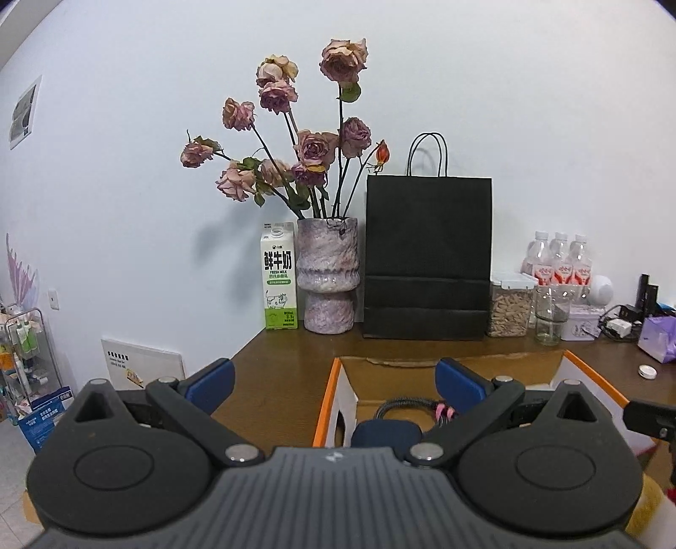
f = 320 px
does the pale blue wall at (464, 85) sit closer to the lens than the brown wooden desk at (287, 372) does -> no
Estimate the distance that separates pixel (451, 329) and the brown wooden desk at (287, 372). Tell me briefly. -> A string stretched from pixel (451, 329) to the brown wooden desk at (287, 372) would measure 337 millimeters.
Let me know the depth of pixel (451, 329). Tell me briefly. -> Pixel (451, 329) lies at roughly 609 millimeters from the camera.
